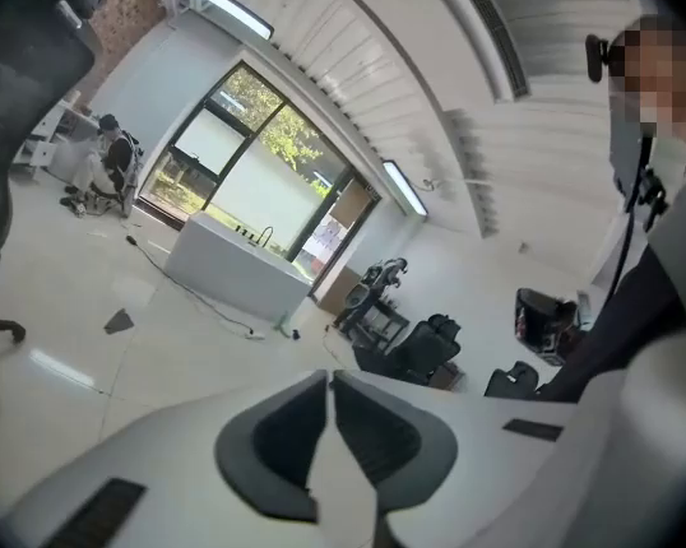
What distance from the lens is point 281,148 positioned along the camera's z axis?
177.20 inches

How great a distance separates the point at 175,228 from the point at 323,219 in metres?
4.133

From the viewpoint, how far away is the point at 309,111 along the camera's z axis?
4.072 meters

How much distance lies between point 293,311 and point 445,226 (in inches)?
217.12

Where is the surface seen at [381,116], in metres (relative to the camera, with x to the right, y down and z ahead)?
(0.894, -3.494, 3.580)

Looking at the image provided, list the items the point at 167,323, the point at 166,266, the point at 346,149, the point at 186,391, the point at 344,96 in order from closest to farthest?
the point at 186,391 → the point at 167,323 → the point at 166,266 → the point at 344,96 → the point at 346,149

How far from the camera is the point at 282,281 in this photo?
320.8 centimetres

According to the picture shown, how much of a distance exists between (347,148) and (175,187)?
465.7 centimetres

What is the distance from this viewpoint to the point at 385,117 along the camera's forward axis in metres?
3.540

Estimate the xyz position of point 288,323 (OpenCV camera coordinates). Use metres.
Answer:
(-1.068, 0.978, 3.693)

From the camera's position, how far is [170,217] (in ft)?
11.646

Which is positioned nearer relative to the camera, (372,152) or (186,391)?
(186,391)

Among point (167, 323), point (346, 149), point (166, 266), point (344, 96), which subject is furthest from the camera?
point (346, 149)

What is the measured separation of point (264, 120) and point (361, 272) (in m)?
5.378

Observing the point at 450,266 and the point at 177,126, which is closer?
the point at 177,126

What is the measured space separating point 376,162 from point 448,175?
214.0 centimetres

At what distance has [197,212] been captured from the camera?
267.7cm

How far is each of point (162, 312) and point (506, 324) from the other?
20.803 ft

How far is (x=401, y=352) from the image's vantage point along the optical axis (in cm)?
289.2

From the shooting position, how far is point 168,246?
116.57 inches

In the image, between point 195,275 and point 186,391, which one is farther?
point 195,275

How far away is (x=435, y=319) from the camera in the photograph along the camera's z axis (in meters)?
3.007

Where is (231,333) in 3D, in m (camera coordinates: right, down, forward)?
(-1.466, 0.790, 2.282)
